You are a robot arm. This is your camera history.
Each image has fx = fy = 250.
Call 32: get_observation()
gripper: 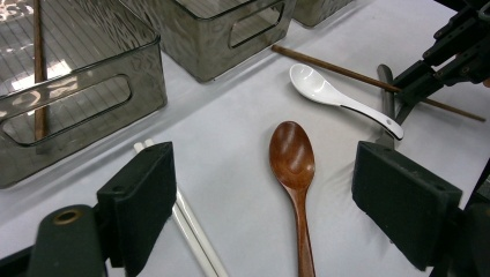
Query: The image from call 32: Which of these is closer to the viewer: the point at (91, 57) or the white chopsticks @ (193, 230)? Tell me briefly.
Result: Going with the white chopsticks @ (193, 230).
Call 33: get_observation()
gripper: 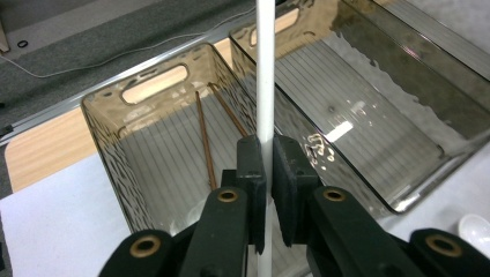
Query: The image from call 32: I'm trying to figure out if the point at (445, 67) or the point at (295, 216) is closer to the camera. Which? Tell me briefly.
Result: That would be the point at (295, 216).
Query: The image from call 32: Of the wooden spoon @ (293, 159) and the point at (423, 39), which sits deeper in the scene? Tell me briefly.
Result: It would be the point at (423, 39).
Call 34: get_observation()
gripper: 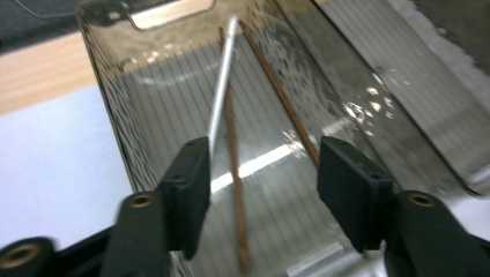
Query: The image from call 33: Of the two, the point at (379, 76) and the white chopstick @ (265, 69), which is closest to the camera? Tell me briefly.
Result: The white chopstick @ (265, 69) is nearer.
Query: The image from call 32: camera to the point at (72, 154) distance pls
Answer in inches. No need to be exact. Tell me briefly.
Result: The depth is 8 in.
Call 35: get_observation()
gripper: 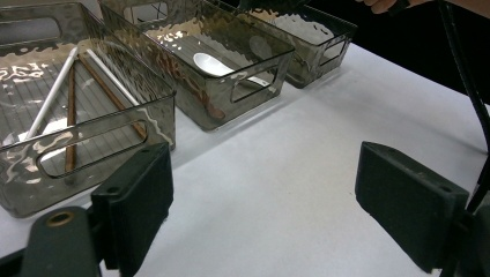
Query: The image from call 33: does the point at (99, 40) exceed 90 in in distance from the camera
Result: no
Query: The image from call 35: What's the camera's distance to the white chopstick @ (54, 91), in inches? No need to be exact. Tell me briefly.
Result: 12 in.
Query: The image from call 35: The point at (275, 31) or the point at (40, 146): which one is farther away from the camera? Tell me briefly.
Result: The point at (275, 31) is deeper.
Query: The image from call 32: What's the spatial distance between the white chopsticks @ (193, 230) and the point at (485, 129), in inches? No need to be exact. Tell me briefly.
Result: 14 in or so.
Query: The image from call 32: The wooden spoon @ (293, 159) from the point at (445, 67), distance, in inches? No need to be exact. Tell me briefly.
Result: That's roughly 7 in.
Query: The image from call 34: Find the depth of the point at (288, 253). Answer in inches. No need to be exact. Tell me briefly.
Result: Its depth is about 8 in.
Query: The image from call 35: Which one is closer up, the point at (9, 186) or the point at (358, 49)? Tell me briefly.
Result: The point at (9, 186).
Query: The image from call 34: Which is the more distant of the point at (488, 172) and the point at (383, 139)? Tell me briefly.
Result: Farther: the point at (488, 172)
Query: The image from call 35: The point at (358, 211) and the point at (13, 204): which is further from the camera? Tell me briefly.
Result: That would be the point at (358, 211).
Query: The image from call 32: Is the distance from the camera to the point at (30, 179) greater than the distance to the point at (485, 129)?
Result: no
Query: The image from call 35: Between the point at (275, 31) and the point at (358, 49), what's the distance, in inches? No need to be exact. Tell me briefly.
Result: Around 11 in, point to point.
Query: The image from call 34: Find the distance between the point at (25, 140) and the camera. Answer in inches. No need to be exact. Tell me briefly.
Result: 9 in from the camera.
